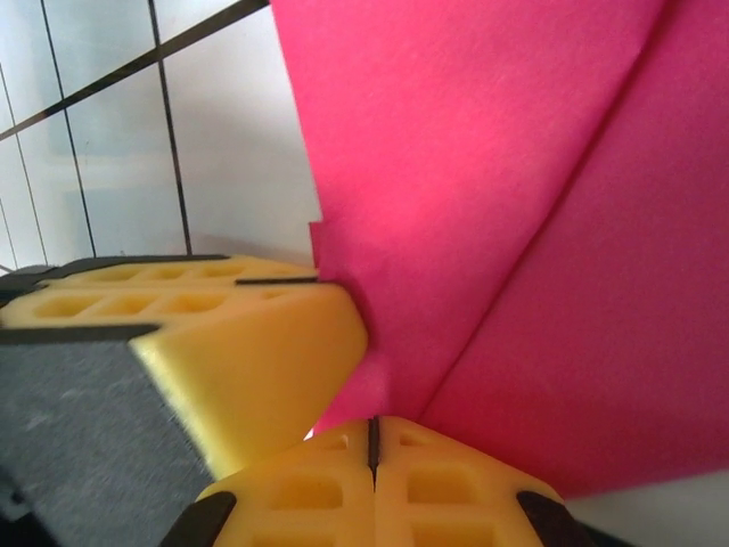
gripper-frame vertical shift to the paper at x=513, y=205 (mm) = up: 52
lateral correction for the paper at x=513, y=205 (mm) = right: 21
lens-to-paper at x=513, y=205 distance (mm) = 69
